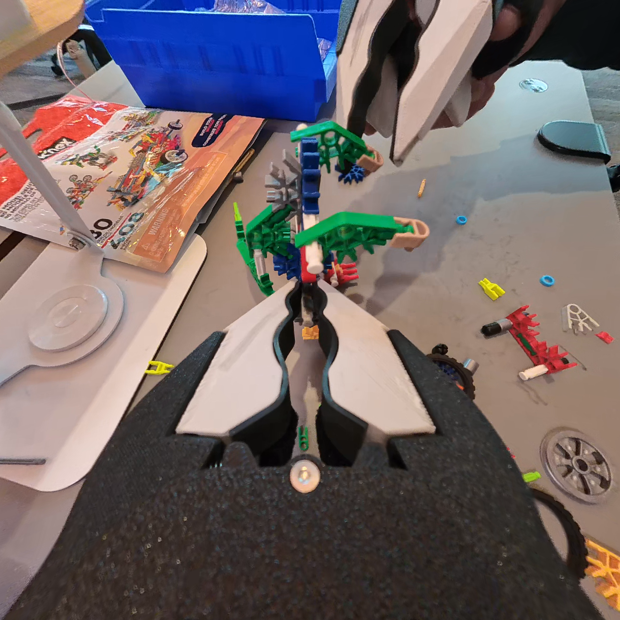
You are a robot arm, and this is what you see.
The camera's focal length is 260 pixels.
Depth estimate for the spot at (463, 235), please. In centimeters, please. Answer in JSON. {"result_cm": 25.3}
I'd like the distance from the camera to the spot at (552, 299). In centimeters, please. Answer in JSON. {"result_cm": 21.7}
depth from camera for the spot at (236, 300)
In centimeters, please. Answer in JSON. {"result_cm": 23.2}
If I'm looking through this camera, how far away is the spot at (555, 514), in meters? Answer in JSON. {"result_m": 0.154}
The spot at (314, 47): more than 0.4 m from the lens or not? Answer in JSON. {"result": false}
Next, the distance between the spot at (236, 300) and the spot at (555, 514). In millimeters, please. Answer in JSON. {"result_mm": 259}
